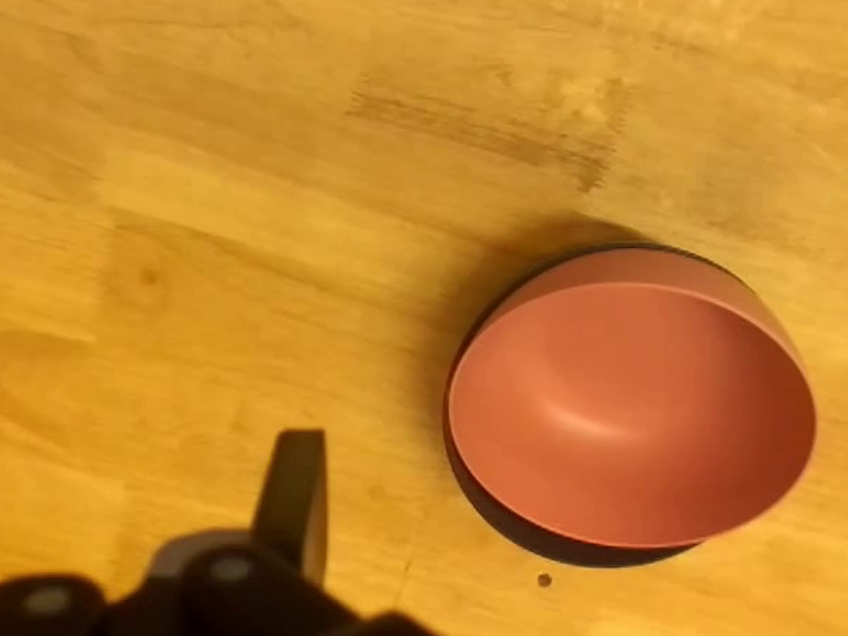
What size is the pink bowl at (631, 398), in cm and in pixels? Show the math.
True size ≈ 17.3 cm
Edges: (466, 468), (786, 337)
Apparent size = √((786 - 466)² + (468 - 337)²) = 346 px
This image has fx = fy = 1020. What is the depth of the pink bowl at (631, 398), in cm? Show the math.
Depth = focal length · true size / apparent size = 1020 · 17.3 / 346 = 51.0 cm
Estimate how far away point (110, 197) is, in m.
0.54
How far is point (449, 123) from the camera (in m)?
0.53
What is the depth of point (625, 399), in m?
0.56
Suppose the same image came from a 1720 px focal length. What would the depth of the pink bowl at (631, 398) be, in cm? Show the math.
Depth = focal length · true size / apparent size = 1720 · 17.3 / 346 = 86.0 cm
